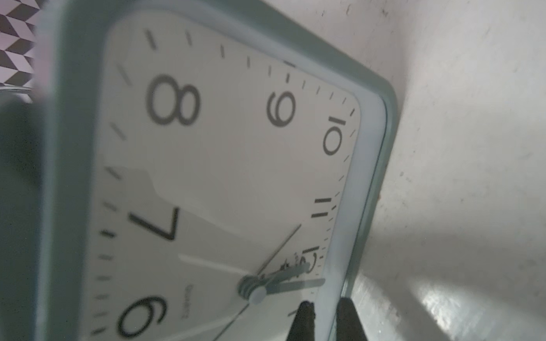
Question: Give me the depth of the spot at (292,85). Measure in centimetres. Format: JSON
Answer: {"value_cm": 6.9}

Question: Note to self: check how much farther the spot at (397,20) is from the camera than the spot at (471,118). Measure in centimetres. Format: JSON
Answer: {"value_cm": 2.1}

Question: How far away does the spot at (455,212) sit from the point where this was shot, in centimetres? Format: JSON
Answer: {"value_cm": 8.2}

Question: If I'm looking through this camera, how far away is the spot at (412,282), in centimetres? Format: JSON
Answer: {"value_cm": 9.4}

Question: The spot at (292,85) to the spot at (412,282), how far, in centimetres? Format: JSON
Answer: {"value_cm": 8.1}

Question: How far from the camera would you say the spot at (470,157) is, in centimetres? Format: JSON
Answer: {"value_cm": 7.7}

